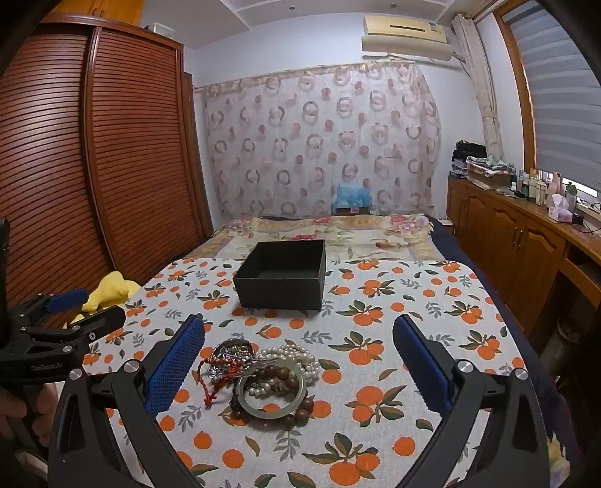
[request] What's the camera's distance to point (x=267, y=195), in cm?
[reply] 226.8 cm
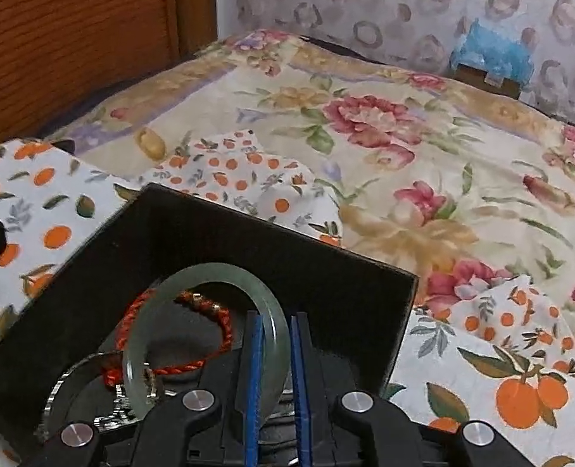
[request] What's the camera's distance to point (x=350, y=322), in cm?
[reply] 15.9 cm
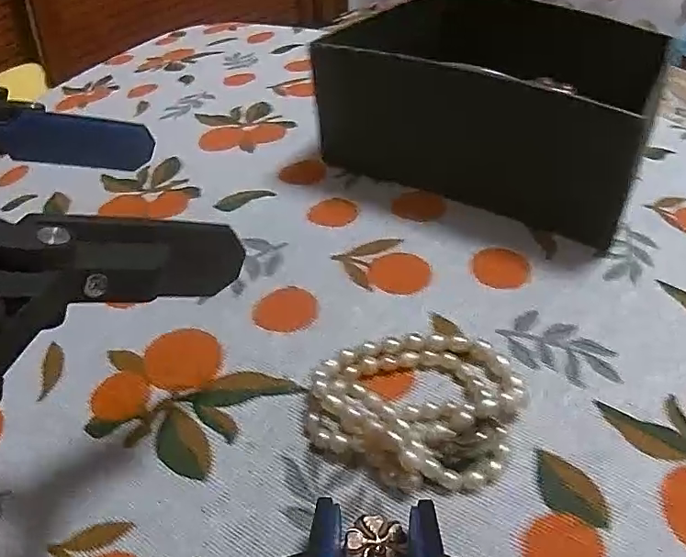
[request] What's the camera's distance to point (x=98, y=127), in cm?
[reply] 18.5 cm
